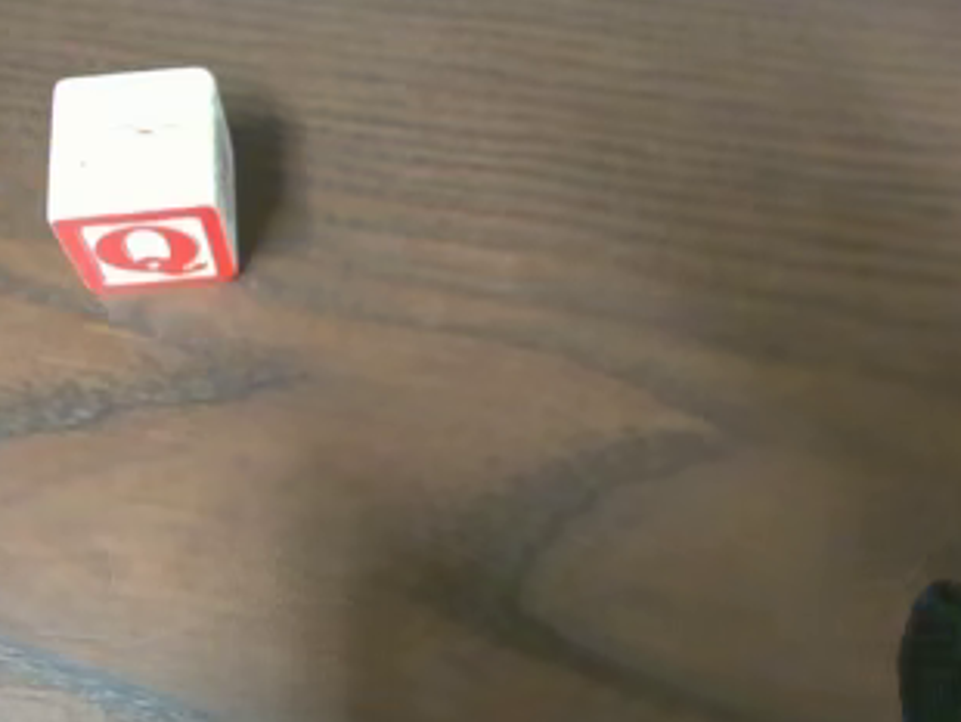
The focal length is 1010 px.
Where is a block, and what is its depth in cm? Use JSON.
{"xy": [141, 150], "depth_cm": 18.0}
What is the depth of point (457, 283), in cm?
20.1
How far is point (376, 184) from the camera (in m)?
0.21
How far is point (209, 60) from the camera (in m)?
0.23
